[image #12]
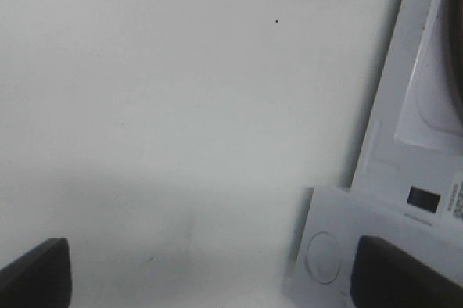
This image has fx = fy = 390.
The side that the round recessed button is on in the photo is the right.
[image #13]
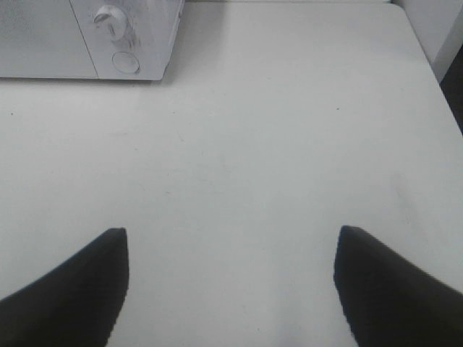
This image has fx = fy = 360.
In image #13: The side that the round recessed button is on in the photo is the left.
